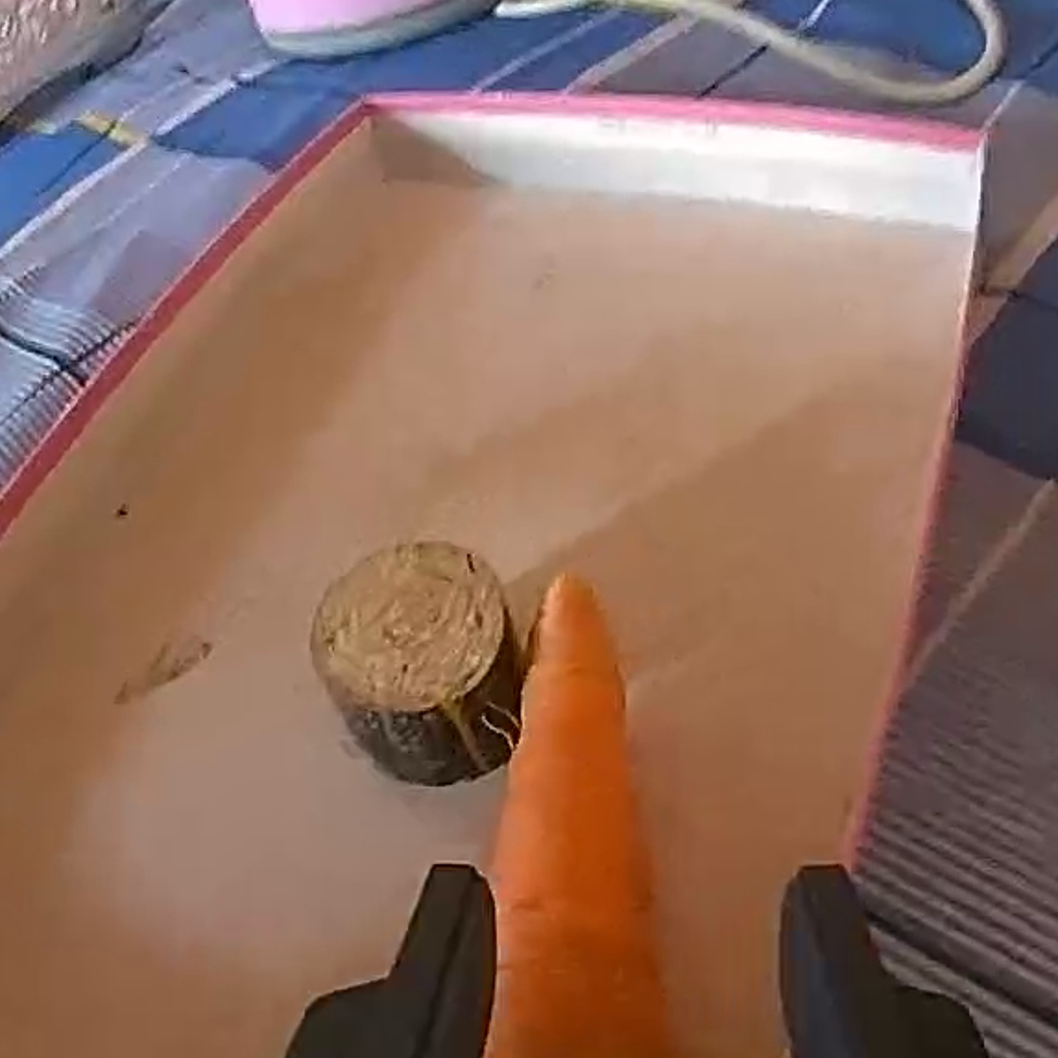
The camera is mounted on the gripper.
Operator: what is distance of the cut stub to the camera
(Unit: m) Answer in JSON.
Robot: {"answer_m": 0.186}
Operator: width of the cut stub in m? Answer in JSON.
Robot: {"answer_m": 0.033}
